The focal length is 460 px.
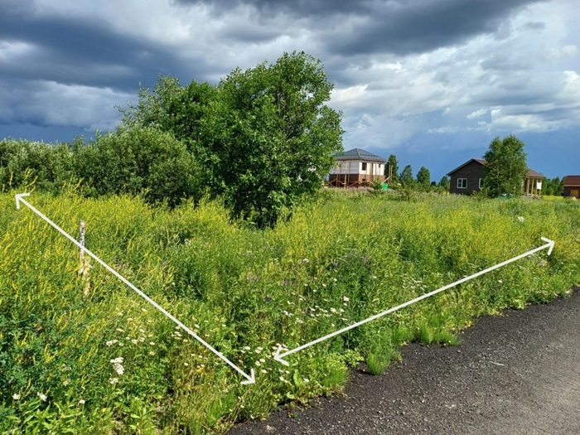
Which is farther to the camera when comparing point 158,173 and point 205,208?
point 158,173

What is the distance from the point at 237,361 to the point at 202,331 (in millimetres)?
443

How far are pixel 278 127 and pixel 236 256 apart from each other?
8242 millimetres

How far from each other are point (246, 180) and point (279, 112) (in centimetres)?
245

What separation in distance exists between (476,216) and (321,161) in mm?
4675

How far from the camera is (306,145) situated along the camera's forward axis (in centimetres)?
1340

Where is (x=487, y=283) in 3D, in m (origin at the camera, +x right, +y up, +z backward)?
(3.32, -1.11, -7.69)

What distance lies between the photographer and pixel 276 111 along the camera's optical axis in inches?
532

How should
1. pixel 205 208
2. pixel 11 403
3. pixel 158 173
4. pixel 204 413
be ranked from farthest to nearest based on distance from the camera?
pixel 158 173, pixel 205 208, pixel 204 413, pixel 11 403

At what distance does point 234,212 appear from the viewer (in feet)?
43.0

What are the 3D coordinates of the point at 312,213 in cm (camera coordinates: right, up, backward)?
(49, 9, -977)

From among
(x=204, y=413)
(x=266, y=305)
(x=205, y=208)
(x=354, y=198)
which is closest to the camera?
(x=204, y=413)

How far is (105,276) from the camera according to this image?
4.79m

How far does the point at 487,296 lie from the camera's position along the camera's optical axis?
757cm

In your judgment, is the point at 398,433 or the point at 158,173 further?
the point at 158,173

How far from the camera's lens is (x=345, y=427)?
3.80 m

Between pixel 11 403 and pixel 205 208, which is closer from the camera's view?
pixel 11 403

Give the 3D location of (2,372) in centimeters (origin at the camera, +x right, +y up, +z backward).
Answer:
(-182, -98, -289)

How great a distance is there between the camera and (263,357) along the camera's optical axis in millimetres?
4383

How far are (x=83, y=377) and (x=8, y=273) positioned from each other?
1.11 metres

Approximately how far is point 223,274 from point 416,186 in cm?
3726

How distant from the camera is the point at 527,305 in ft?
26.2

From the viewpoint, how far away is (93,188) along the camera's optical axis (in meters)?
13.2
